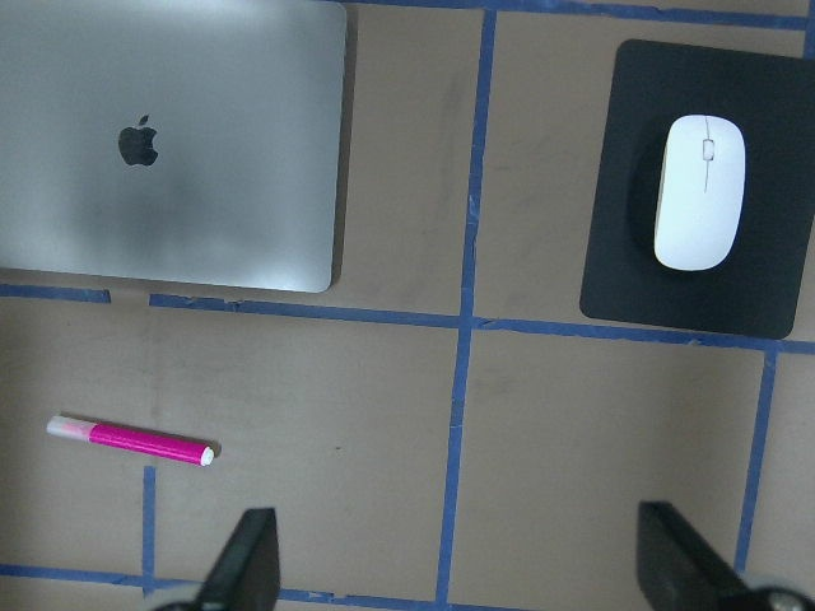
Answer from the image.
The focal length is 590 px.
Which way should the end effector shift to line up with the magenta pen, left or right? Pretty sure it's left.
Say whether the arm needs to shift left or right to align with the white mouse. Right, I think.
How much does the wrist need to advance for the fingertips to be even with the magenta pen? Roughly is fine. Around 30 centimeters forward.
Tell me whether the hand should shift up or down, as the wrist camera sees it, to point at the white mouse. Up, in the camera frame.
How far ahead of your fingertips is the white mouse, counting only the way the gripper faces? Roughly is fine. Approx. 28 centimeters.
